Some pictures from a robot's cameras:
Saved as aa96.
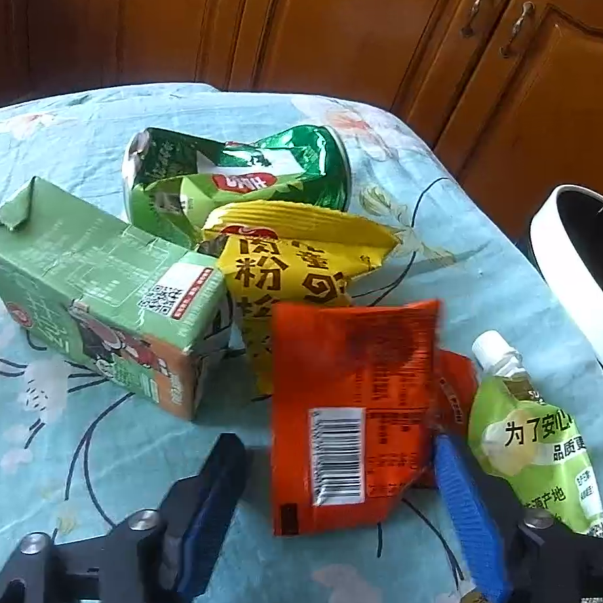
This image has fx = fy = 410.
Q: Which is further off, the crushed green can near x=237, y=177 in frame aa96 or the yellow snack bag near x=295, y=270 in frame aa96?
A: the crushed green can
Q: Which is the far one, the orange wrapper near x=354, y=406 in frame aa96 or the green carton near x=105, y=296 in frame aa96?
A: the orange wrapper
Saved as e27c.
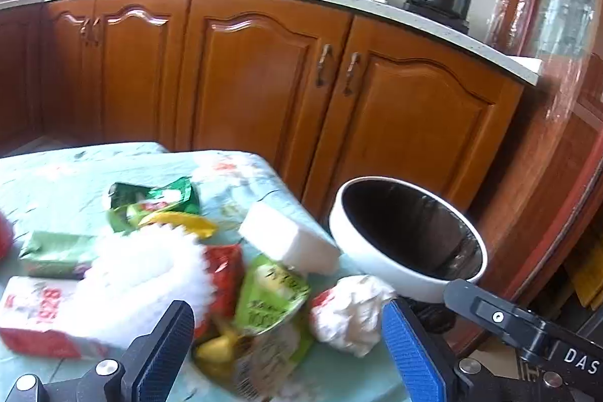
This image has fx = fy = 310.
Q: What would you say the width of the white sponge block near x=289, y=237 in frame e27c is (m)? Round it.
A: ~0.03 m
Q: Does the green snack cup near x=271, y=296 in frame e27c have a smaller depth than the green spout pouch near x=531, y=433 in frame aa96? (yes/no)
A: no
